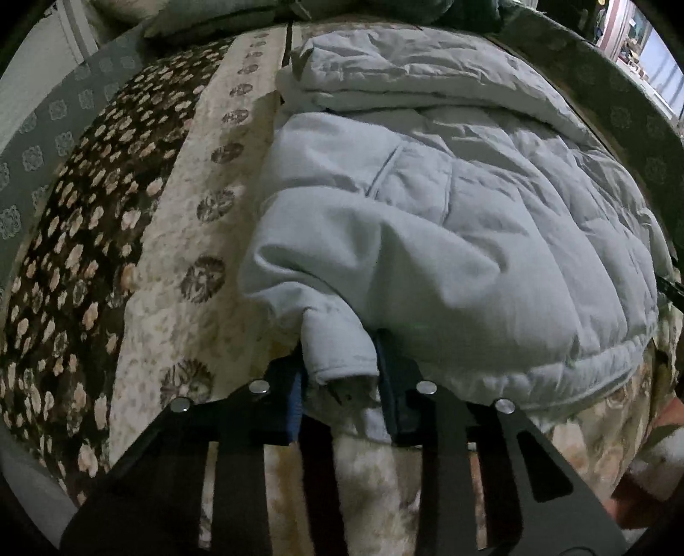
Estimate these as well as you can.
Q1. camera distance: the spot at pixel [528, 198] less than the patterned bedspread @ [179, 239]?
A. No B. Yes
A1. B

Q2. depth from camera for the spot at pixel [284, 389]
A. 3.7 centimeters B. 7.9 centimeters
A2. B

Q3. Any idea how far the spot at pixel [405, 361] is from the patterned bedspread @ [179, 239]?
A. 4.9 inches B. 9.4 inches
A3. B

